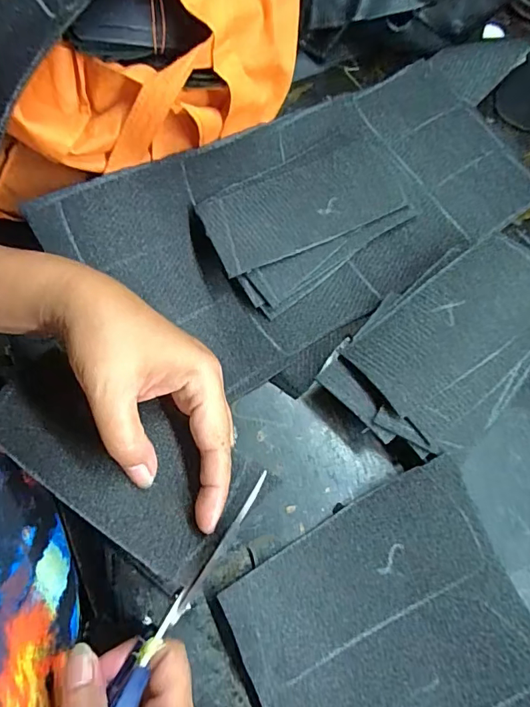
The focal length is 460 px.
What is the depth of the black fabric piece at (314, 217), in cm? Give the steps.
Edge pixels: (211, 241), (397, 166)
True span ≈ 17.2 cm
Span in pixels = sqrt((397 - 211)^2 + (241 - 166)^2) = 201 px
Distance = focal length * true span / span in pixels = 460 * 17.2 / 201 = 39.4 cm
